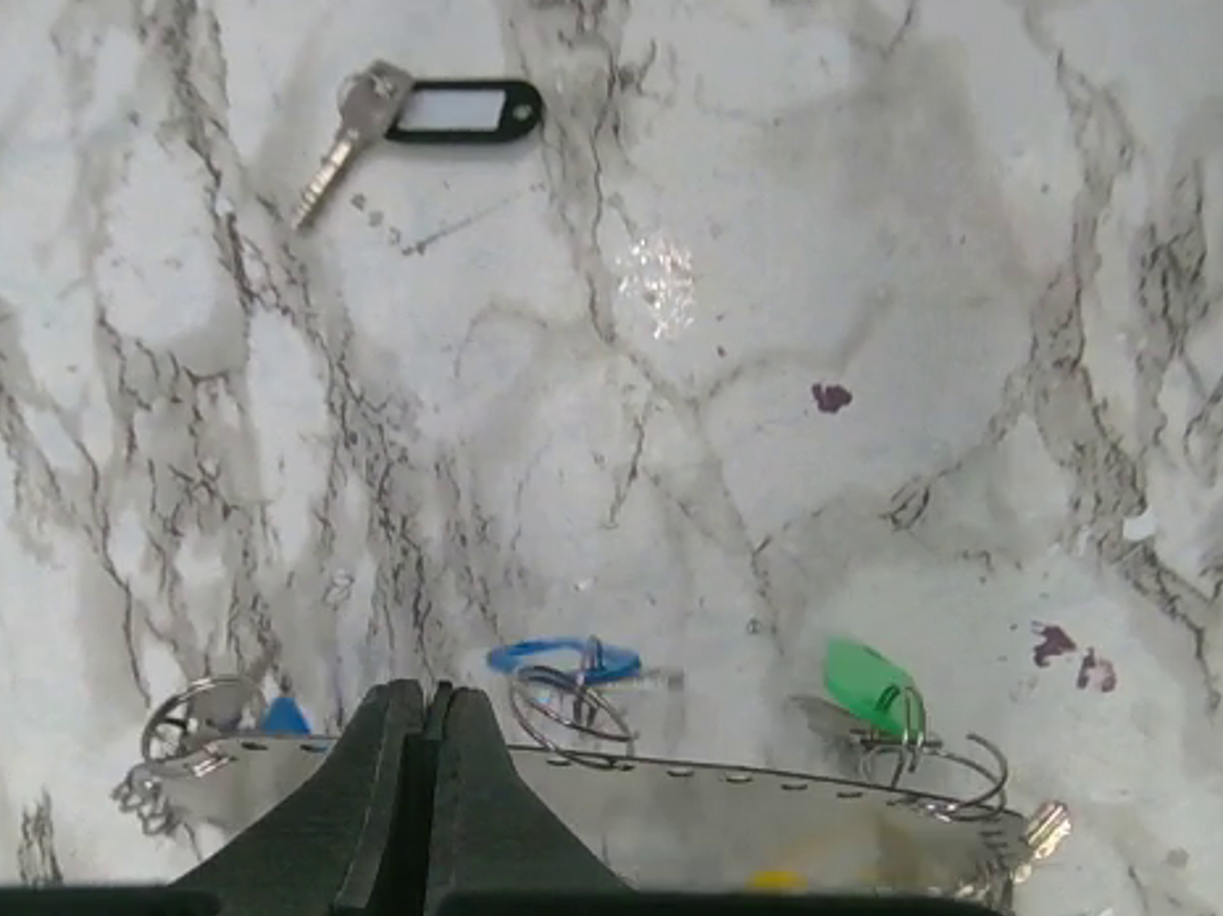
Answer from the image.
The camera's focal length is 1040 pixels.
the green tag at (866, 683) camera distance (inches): 10
